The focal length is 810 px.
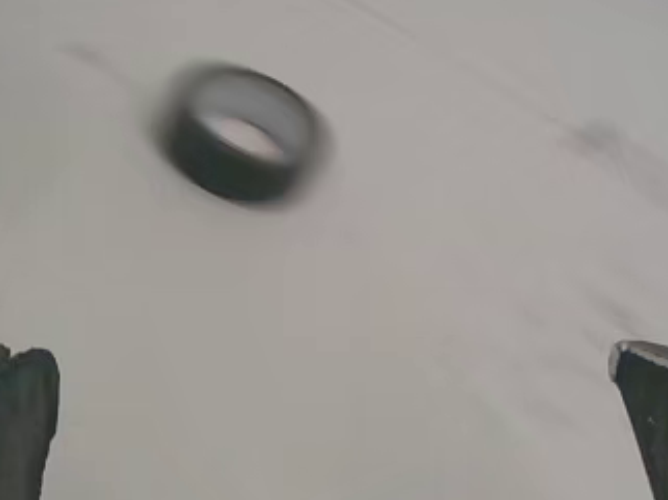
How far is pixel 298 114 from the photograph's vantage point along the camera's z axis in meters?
0.275

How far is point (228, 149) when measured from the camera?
24.1 centimetres

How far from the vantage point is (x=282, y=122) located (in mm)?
269

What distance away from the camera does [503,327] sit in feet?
0.810

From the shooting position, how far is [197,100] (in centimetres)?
24.8

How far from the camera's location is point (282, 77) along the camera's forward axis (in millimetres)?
294

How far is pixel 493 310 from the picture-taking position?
0.822 ft

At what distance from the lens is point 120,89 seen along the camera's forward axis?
24.9cm

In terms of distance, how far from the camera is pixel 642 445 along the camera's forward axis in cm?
9.6

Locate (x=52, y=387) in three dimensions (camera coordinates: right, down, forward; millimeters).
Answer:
(-35, 17, 99)
